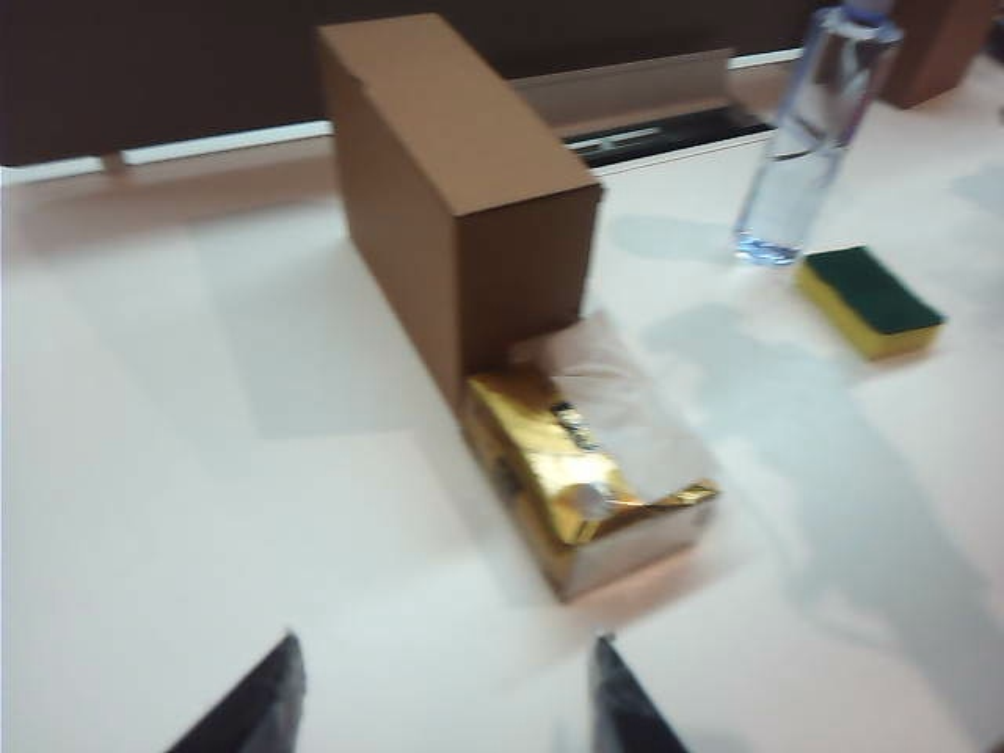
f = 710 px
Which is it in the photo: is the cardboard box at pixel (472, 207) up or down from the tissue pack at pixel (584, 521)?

up

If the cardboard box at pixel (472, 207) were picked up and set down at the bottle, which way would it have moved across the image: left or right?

right

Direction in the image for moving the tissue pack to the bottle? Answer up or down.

up

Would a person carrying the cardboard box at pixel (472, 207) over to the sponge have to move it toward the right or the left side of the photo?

right

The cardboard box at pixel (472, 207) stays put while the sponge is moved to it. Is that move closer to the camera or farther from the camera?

closer

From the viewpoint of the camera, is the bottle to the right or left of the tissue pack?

right

